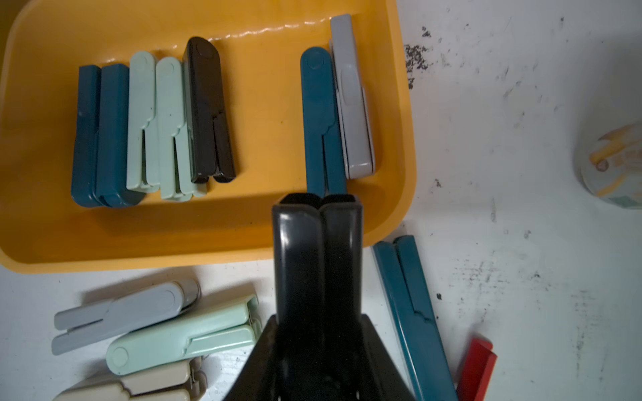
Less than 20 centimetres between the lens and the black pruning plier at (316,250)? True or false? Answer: True
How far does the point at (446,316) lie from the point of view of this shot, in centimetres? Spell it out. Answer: Twenty centimetres
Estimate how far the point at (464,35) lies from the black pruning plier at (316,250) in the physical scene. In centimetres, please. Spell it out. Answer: Twenty-eight centimetres
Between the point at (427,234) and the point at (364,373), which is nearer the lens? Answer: The point at (364,373)
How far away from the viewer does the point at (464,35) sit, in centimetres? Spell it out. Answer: Twenty-three centimetres
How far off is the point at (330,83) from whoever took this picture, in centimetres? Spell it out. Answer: Twenty-one centimetres
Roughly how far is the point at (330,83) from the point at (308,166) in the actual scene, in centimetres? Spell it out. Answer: Eight centimetres
